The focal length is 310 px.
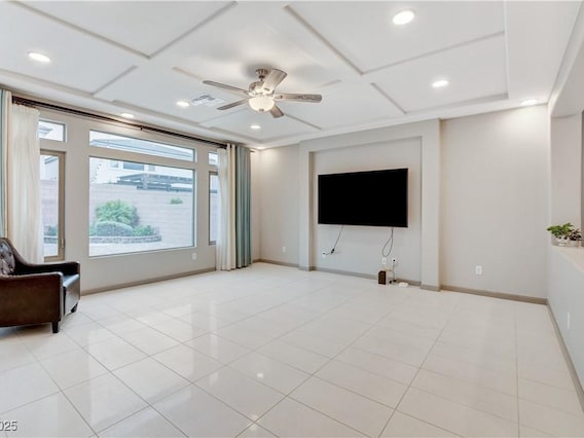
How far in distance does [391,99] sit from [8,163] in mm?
4813

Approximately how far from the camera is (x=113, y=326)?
333cm

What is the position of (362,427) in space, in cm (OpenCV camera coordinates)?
(41, 122, 183)

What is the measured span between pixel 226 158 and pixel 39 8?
4.14 metres

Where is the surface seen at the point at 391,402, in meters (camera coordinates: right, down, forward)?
(0.66, 1.22, 2.07)

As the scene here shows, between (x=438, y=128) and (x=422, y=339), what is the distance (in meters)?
3.27

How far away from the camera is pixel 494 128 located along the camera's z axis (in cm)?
447

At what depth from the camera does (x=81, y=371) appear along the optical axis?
2.40 m

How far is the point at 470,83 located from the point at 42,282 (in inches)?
199

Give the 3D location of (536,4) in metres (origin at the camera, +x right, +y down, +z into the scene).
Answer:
(1.64, -1.44, 2.11)

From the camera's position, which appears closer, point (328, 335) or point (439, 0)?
point (439, 0)

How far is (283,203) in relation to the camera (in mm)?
6967

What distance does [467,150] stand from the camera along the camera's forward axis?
4.70m

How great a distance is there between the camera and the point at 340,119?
4968 millimetres

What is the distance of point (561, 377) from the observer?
7.77 feet

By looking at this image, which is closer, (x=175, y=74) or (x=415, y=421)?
(x=415, y=421)

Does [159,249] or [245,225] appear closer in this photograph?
[159,249]

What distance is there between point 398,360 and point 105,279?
4.31 metres

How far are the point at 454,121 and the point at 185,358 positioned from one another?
485 centimetres

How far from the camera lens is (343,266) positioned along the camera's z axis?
6.02m

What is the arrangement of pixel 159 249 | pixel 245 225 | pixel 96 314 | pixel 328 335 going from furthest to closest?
pixel 245 225 > pixel 159 249 > pixel 96 314 > pixel 328 335

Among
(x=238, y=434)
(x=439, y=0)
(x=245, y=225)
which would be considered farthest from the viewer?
(x=245, y=225)

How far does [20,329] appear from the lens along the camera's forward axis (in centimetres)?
322
